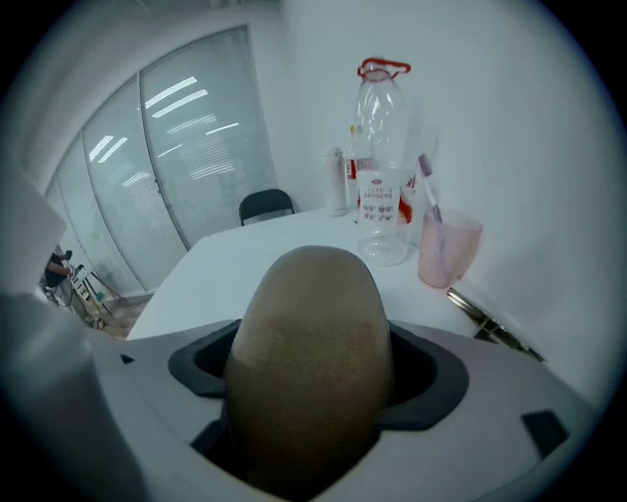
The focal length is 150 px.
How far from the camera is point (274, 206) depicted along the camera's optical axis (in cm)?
119.4

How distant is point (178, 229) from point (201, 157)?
0.766 metres

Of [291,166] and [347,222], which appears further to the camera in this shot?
[291,166]

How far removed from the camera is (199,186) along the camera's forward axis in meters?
1.072

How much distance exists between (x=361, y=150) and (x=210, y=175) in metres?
1.318

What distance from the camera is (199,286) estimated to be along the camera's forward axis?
268 millimetres

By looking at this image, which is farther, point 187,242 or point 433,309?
point 187,242

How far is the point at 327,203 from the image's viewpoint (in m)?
0.462

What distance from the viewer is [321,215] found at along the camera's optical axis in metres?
0.497

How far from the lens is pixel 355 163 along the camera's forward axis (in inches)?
12.11

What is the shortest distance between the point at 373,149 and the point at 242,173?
3.865 feet

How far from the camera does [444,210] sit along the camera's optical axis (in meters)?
0.178

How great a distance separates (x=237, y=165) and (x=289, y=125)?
53.1cm

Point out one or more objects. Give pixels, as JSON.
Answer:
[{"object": "case", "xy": [309, 353]}]

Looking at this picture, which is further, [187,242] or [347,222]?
[187,242]

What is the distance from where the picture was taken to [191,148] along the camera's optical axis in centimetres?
89.4

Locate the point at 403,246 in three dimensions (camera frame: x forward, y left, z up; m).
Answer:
(0.216, -0.143, 0.004)

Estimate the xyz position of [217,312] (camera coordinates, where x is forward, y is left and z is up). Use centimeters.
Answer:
(20.8, 16.0, -10.5)
